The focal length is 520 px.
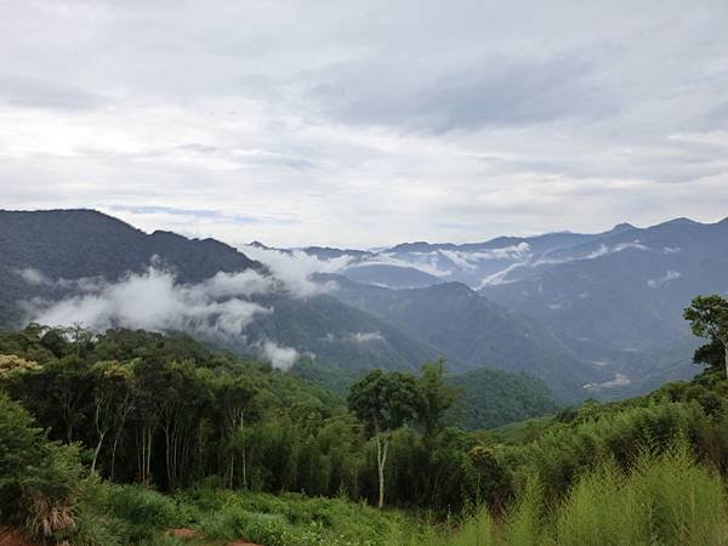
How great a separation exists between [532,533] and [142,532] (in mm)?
8071

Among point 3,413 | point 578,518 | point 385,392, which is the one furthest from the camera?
point 385,392

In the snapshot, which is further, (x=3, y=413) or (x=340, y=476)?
(x=340, y=476)

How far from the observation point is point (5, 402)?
7.94 meters

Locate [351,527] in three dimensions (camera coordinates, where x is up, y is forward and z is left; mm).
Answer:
(-7599, 15547, 381)

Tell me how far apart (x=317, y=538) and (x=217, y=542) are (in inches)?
100

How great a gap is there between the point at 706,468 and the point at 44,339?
38.8 meters

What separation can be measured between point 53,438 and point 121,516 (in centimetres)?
1100

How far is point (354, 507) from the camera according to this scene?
20125 mm

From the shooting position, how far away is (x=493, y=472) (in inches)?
869

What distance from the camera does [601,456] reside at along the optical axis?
9.12 m

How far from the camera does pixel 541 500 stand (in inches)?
152

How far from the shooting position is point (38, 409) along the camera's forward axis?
56.1 ft

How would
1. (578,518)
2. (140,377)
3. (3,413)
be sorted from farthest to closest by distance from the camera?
1. (140,377)
2. (3,413)
3. (578,518)

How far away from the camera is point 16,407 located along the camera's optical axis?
26.5ft

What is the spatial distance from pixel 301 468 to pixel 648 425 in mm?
17002

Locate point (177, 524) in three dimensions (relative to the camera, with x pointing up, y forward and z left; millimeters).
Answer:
(-5155, 10648, 3814)

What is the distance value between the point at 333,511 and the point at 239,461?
6897mm

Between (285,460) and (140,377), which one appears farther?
(285,460)

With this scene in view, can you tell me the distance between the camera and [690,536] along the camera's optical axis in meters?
2.57

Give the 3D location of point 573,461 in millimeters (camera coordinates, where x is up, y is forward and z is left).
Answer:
(-4144, 11422, -4597)

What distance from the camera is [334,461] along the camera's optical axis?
80.4 feet
